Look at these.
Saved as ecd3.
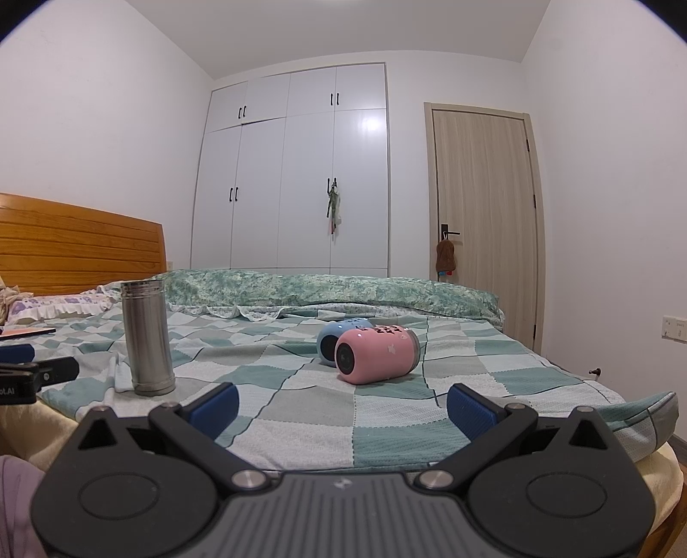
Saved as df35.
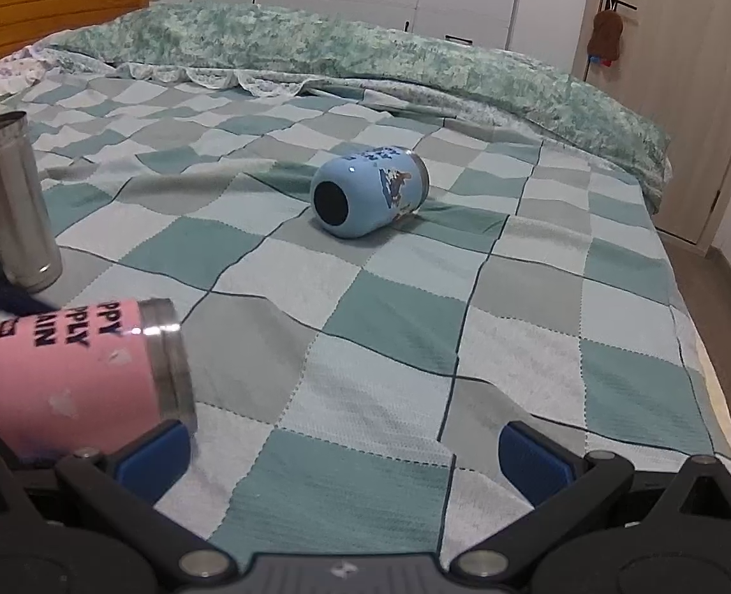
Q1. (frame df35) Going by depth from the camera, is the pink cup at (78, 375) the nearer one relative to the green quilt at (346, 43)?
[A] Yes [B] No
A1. [A]

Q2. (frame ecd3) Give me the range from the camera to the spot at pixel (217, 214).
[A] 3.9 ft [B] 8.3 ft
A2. [B]

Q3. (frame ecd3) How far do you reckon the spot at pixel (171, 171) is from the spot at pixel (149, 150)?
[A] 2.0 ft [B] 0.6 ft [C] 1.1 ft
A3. [C]

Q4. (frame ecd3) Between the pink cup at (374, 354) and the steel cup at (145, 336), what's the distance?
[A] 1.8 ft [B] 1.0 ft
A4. [B]

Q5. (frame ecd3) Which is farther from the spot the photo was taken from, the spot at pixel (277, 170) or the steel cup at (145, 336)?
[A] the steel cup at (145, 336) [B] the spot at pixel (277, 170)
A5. [B]

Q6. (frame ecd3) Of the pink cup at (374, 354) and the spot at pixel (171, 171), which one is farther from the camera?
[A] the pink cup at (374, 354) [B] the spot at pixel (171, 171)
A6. [B]

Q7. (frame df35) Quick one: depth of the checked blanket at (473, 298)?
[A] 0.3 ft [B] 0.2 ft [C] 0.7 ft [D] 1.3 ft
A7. [D]

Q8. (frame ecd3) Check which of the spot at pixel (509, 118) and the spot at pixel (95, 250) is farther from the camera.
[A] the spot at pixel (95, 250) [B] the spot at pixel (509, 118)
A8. [B]

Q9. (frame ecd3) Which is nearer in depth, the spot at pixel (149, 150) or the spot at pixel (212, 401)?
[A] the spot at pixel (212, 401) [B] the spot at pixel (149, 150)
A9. [A]

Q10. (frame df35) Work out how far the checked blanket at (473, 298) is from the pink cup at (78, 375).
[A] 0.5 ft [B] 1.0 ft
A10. [B]

